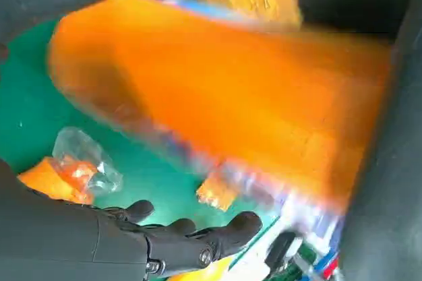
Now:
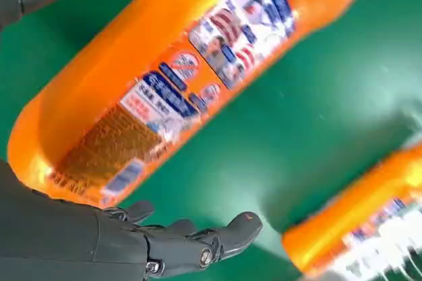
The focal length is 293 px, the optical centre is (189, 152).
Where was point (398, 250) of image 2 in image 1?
out of view
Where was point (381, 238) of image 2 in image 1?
out of view
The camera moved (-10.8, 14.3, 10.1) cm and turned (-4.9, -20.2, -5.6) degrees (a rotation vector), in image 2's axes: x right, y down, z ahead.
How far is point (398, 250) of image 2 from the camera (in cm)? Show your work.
Same point in image 1: out of view, so can't triangulate
Estimated depth ~ 68.7 cm
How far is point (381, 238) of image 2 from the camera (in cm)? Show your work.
Same point in image 1: out of view, so can't triangulate
Estimated depth ~ 65.9 cm
